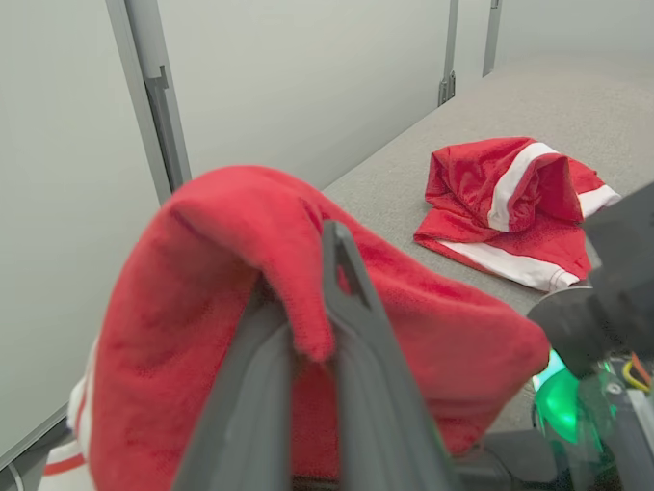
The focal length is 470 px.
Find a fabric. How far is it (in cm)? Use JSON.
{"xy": [513, 196], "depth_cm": 43.9}
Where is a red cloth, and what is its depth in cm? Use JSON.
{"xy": [235, 225], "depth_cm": 8.0}
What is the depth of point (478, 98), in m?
0.88
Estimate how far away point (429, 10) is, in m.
1.29
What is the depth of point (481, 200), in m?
0.48
